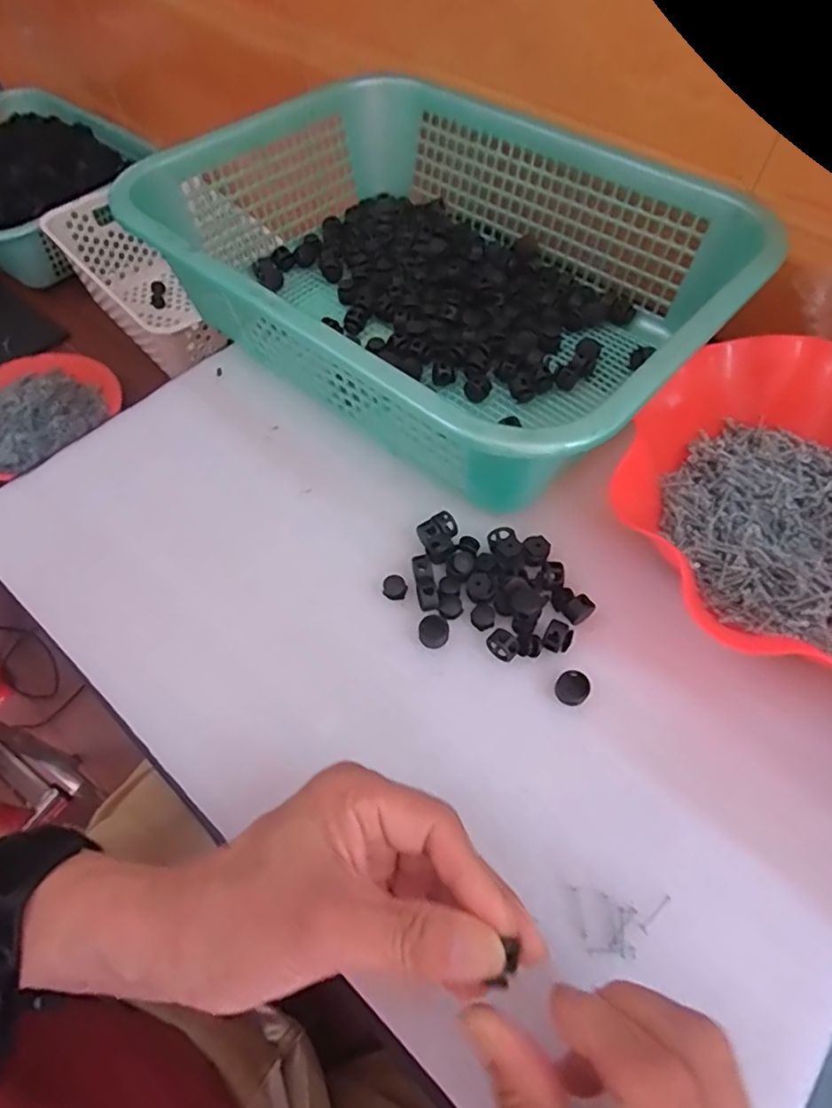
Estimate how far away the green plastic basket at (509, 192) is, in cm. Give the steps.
Endpoints: (173, 148), (612, 438)
Real size ≈ 37.3 cm
Size in the image = √((612 - 173)² + (438 - 148)²) = 526 px
Focal length ≈ 600 px
Depth = focal length × real size / size in the image = 600 × 37.3 / 526 = 42.5 cm
